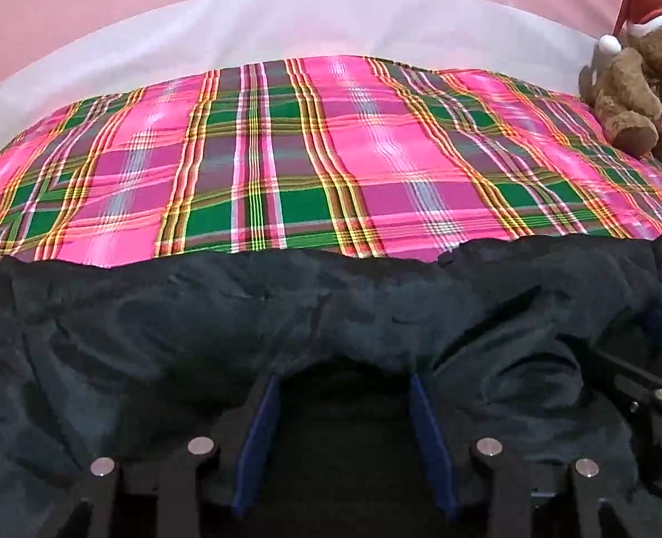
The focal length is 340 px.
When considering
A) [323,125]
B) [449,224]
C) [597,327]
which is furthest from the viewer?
[323,125]

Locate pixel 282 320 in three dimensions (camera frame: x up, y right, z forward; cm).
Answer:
(-1.8, -1.7, 12.0)

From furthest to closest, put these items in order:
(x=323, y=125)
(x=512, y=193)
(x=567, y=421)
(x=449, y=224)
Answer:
(x=323, y=125) → (x=512, y=193) → (x=449, y=224) → (x=567, y=421)

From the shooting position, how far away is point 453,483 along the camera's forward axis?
63 millimetres

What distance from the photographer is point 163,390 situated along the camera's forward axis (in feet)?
0.372

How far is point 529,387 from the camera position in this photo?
0.107 metres

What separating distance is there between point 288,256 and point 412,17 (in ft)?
1.998

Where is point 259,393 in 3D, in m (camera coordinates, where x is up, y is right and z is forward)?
(-0.038, -0.022, 0.098)

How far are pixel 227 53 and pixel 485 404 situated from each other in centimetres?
63.7

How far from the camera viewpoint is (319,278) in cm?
13.4

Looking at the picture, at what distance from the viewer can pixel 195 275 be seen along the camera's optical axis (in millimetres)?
134

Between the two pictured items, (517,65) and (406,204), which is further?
(517,65)

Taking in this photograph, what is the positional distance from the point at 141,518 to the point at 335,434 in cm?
7.1

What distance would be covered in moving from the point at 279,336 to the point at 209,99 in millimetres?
420

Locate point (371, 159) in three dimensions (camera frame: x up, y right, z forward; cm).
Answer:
(10.8, 3.9, 32.5)

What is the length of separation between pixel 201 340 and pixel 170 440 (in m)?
0.040

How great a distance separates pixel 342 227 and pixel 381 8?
0.504 metres

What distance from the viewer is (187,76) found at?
497 mm

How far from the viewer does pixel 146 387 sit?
112 millimetres

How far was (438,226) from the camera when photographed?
0.259 metres

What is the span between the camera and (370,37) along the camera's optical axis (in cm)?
52.7

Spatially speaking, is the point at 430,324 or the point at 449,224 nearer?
the point at 430,324

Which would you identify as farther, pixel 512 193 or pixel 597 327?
pixel 512 193
